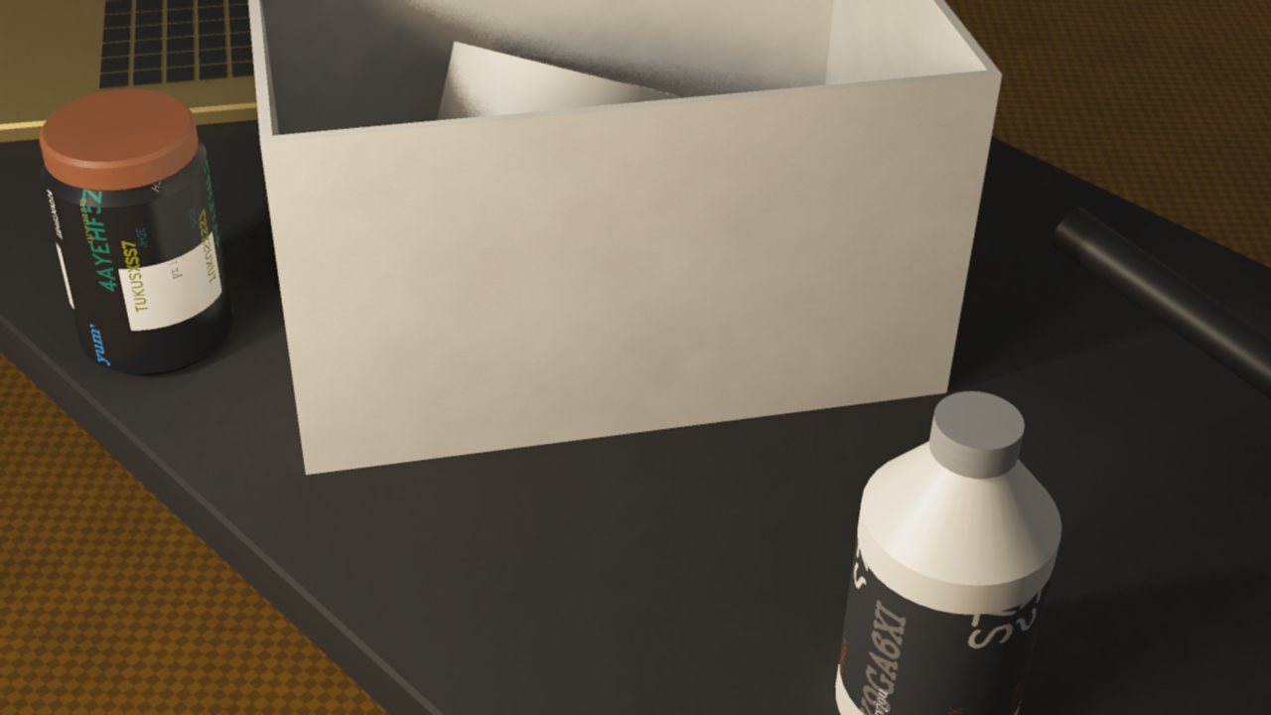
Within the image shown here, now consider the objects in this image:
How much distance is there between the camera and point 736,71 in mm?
896

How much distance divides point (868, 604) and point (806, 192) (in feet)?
0.633

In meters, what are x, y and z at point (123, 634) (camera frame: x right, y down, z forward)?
(-0.463, 0.250, 1.528)

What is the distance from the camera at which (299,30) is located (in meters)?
0.828

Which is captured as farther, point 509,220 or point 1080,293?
point 1080,293

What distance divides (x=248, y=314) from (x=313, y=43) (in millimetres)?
138

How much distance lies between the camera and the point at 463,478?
747mm

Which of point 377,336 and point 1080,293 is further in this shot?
point 1080,293

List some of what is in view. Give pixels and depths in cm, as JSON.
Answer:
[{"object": "jar", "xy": [136, 230], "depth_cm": 74.3}]

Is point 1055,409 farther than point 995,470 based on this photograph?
Yes

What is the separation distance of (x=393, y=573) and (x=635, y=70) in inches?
12.47

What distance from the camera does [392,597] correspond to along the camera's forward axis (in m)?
0.690

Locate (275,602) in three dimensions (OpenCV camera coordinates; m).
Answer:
(-0.153, 0.104, 0.719)

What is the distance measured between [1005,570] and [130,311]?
0.417 metres

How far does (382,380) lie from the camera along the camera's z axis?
0.724m

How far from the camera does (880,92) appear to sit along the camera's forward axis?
0.688 meters

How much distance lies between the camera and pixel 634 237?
706mm

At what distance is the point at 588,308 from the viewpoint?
724 millimetres
